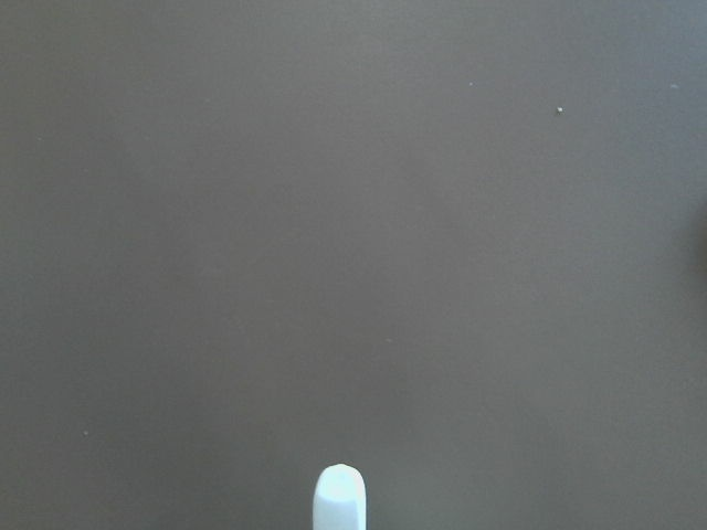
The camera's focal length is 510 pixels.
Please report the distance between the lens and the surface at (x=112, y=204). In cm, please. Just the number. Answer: 25.7
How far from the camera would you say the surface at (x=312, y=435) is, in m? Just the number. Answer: 0.236
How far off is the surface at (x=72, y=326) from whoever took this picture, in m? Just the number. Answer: 0.253
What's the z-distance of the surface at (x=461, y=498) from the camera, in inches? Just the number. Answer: 8.9
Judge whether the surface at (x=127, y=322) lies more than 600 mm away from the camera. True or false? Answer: false
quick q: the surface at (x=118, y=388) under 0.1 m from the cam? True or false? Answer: false
